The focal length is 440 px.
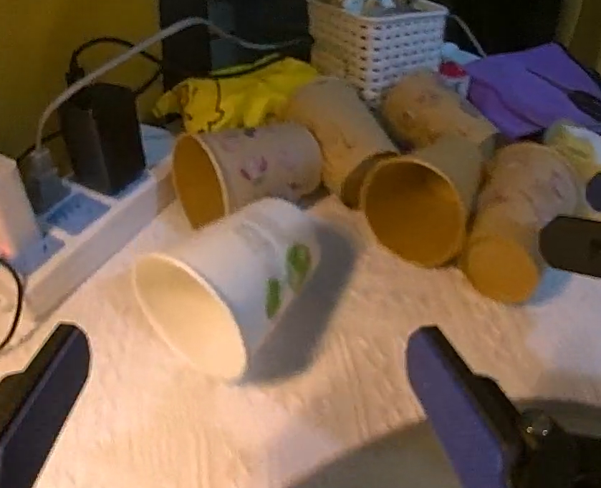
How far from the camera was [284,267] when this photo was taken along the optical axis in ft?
0.685

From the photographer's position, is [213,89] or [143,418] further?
[213,89]

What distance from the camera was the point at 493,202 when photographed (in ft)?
0.787

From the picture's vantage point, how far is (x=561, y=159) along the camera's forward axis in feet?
0.800

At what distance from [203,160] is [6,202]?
0.132m

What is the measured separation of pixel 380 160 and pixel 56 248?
0.697 ft

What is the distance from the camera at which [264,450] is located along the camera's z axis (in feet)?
0.609

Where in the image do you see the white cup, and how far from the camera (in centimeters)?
[226, 295], 17.6 centimeters

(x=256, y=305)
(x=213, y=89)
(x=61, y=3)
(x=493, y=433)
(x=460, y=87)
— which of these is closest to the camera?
(x=493, y=433)

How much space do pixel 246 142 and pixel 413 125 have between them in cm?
14.3

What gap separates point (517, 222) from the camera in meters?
0.225

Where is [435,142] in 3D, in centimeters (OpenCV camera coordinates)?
(9.4, -6.8, 28.9)

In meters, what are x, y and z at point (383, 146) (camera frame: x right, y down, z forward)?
(0.056, -0.064, 0.282)

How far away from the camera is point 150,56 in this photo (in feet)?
0.996

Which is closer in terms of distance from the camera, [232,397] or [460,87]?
[232,397]

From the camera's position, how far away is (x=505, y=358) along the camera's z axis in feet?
0.735

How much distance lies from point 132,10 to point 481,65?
1.158 feet

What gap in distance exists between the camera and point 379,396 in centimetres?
20.9
